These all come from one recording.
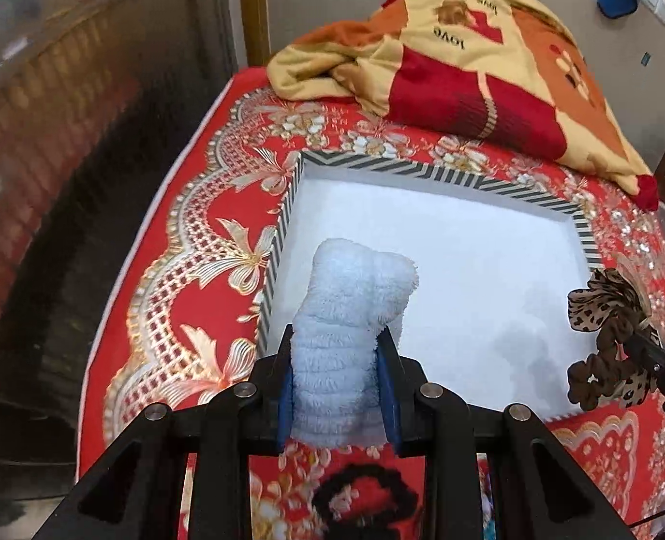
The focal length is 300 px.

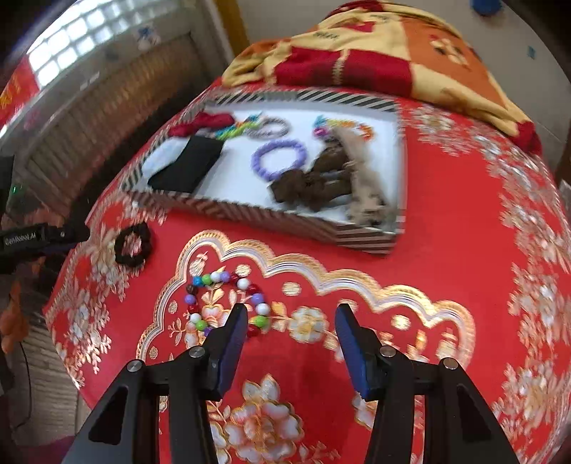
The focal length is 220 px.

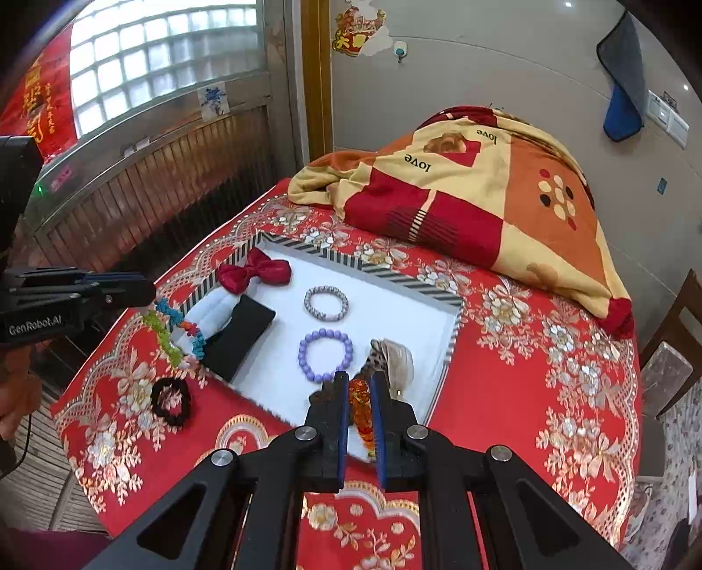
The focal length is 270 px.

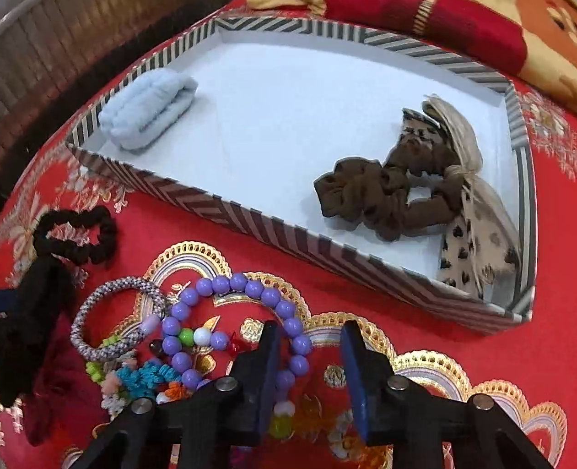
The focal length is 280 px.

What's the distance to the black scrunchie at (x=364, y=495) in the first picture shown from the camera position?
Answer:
In camera coordinates, the black scrunchie at (x=364, y=495) in the first picture shown has a depth of 0.163 m.
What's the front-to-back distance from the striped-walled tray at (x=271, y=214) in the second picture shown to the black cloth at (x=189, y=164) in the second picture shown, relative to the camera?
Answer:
The depth of the black cloth at (x=189, y=164) in the second picture shown minus the depth of the striped-walled tray at (x=271, y=214) in the second picture shown comes out to 0.045 m.
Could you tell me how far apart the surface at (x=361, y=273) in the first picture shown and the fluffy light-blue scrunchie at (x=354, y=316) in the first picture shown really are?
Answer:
Straight-line distance, the surface at (x=361, y=273) in the first picture shown to the fluffy light-blue scrunchie at (x=354, y=316) in the first picture shown: 0.017 m.
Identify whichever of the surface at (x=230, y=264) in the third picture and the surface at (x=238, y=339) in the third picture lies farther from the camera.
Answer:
Comparing the surface at (x=238, y=339) in the third picture and the surface at (x=230, y=264) in the third picture, the more distant object is the surface at (x=230, y=264) in the third picture.
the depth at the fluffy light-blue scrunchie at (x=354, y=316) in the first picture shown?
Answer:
The fluffy light-blue scrunchie at (x=354, y=316) in the first picture shown is at a depth of 0.106 m.
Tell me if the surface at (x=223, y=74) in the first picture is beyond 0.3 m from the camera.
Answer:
yes
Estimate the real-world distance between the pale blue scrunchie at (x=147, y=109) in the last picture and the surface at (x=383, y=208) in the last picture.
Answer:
The straight-line distance between the pale blue scrunchie at (x=147, y=109) in the last picture and the surface at (x=383, y=208) in the last picture is 0.184 m.
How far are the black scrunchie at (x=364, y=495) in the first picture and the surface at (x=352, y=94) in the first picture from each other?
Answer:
The distance separating the black scrunchie at (x=364, y=495) in the first picture and the surface at (x=352, y=94) in the first picture is roughly 0.433 m.
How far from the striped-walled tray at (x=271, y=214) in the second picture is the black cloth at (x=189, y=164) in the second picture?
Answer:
The distance from the black cloth at (x=189, y=164) in the second picture to the striped-walled tray at (x=271, y=214) in the second picture is 0.125 m.
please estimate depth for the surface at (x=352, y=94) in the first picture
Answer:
Relative to the camera, the surface at (x=352, y=94) in the first picture sits at a depth of 0.349 m.
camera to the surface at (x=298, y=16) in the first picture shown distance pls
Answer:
From where the picture was taken, the surface at (x=298, y=16) in the first picture shown is about 0.513 m away.
